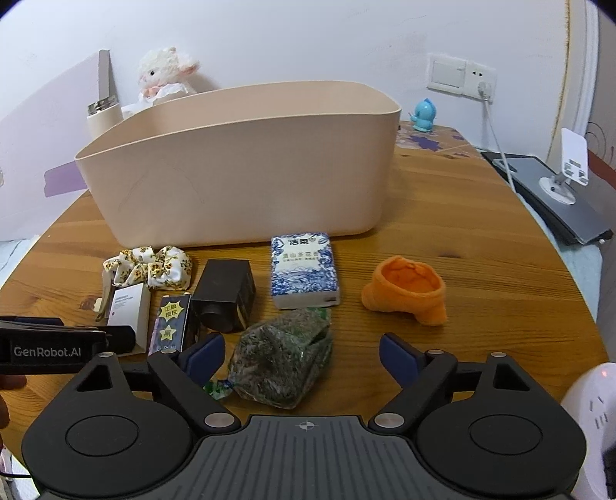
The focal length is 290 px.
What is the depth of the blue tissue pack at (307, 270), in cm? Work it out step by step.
Actual size ≈ 4.6 cm
Edge pixels: (271, 273), (335, 268)
Apparent size = √((335 - 271)² + (273 - 268)²) = 64 px
Depth = focal length · actual size / apparent size = 290 · 4.6 / 64 = 20.8 cm
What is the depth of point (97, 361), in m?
0.07
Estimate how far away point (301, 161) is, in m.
0.19
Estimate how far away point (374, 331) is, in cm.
19.2
